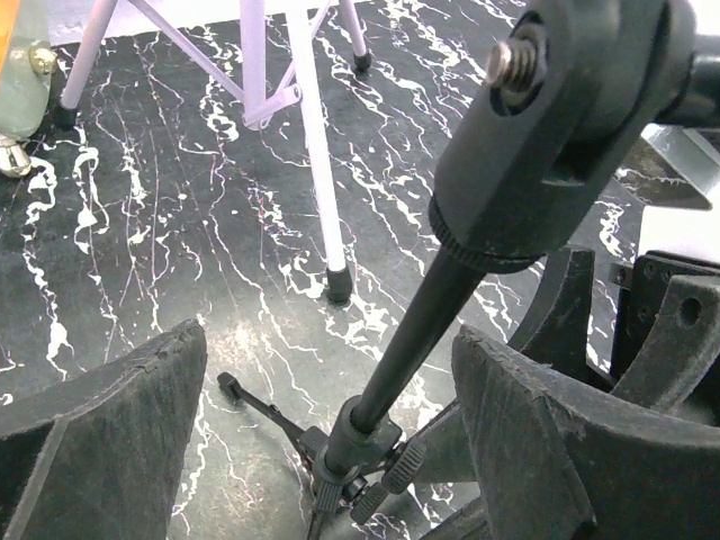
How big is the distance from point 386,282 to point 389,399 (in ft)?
0.842

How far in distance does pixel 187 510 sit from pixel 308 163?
0.310 m

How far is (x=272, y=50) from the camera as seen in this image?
1.831ft

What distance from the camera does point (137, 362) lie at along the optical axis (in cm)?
10.4

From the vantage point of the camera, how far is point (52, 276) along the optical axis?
0.358m

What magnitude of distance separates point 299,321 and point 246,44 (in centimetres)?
22.0

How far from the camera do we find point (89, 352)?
1.086ft

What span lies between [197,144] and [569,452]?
44.9cm

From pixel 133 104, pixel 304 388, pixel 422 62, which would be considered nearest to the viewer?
pixel 304 388

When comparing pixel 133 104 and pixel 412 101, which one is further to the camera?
pixel 412 101

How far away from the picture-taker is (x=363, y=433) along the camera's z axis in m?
0.174

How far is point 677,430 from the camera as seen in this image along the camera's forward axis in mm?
71

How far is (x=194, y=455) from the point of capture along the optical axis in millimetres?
306

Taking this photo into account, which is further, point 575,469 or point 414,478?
point 414,478

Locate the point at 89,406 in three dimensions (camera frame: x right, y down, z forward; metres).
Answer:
(-0.046, 0.023, 0.080)

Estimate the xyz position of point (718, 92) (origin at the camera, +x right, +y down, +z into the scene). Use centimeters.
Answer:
(4.6, -2.3, 6.4)

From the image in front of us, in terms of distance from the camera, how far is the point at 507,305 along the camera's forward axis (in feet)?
1.343
